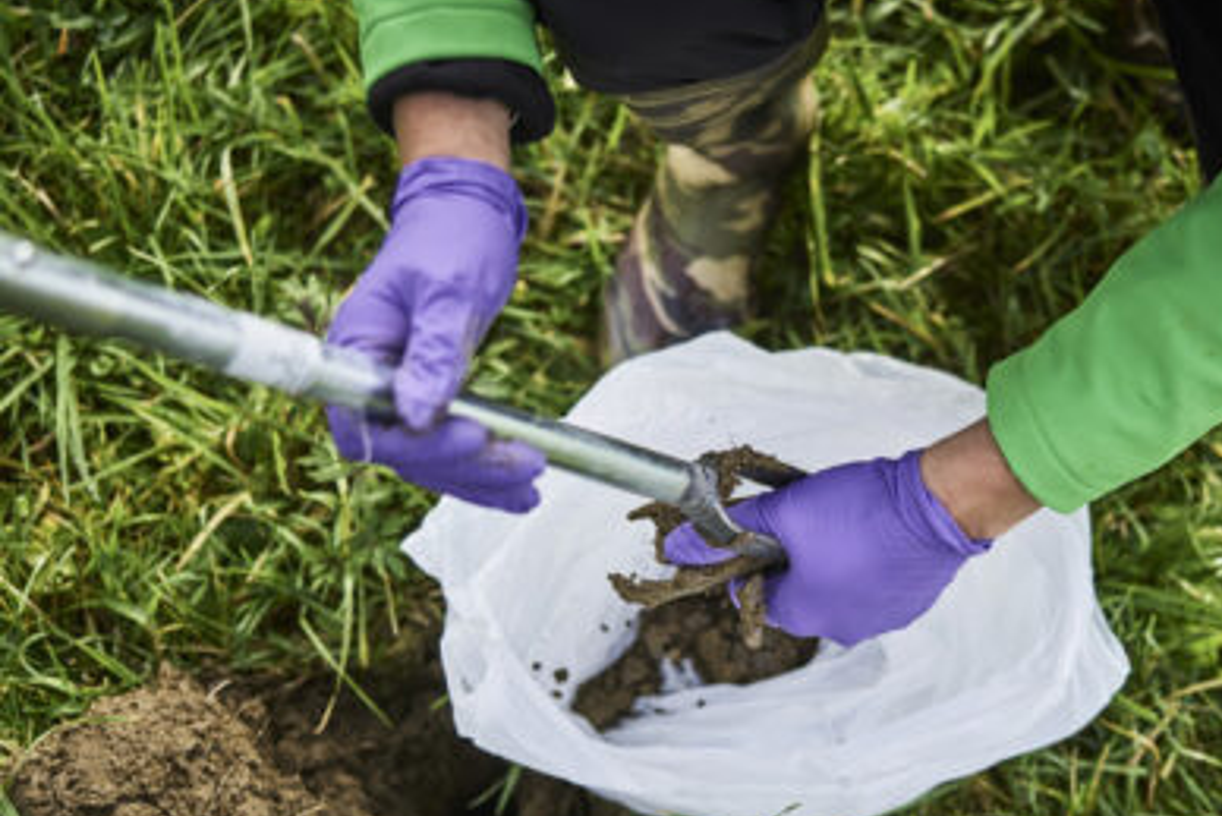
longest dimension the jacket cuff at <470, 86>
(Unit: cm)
8.9 cm
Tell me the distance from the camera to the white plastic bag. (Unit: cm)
100.0 cm
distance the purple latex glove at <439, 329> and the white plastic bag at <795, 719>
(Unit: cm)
36.6 cm
